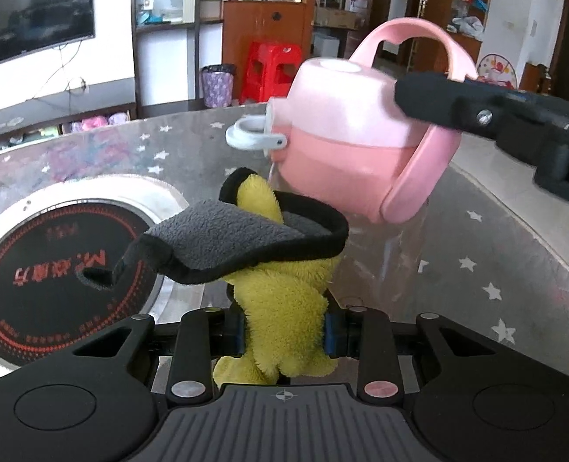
**Question:** 29cm: is the pink container at (347, 139) farther than that from the camera?
1. Yes 2. No
**Answer:** 2

**Question:** Distance of the bunched yellow-and-grey cloth at (251, 244) from camera < 5.3cm?
1. Yes 2. No
**Answer:** 2

**Question:** How far from the camera would you say the star-patterned table at (483, 235) is?
1. 23.7cm 2. 62.0cm 3. 100.2cm 4. 38.4cm
**Answer:** 4

**Question:** Which object has the greater depth, pixel (149, 39) or pixel (257, 340)?
1. pixel (149, 39) 2. pixel (257, 340)
**Answer:** 1

**Question:** Depth estimate for pixel (325, 105), please.
1. 14.3cm 2. 25.6cm
**Answer:** 1

**Question:** So how far away from us is pixel (556, 177) in this picture?
1. 4.4cm 2. 7.1cm
**Answer:** 2

**Question:** Compute the depth of pixel (385, 37) in camera coordinates.
1. 7.9cm 2. 2.1cm 3. 4.1cm 4. 15.5cm
**Answer:** 4

**Question:** depth from camera for pixel (291, 55)
1. 206.4cm 2. 378.2cm
**Answer:** 1

